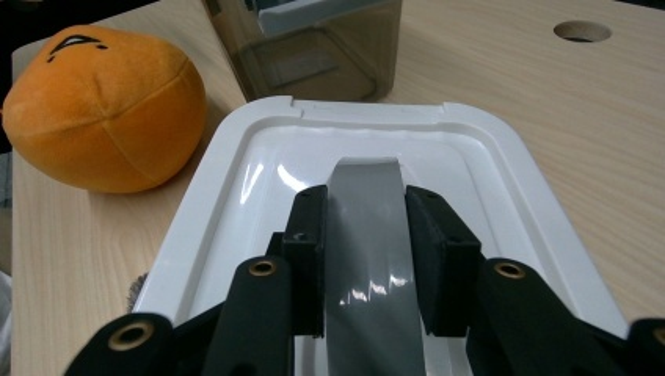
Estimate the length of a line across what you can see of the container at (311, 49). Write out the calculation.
Physical size ≈ 12.9 cm
Opposite edges: (226, 50), (396, 50)
Apparent size = 396 - 226 = 170 px
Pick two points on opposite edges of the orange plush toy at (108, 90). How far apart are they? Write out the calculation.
Physical size ≈ 10.4 cm
Opposite edges: (91, 188), (119, 31)
Apparent size = √((119 - 91)² + (188 - 31)²) = 159 px
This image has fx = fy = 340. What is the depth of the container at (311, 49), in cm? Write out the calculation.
Distance from the camera = focal length · physical size / apparent size = 340 · 12.9 / 170 = 25.8 cm
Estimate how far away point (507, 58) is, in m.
0.321
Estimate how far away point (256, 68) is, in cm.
23.6
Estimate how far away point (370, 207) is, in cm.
9.3
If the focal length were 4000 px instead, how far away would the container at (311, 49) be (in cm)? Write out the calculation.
Distance from the camera = focal length · physical size / apparent size = 4000 · 12.9 / 170 = 303.5 cm
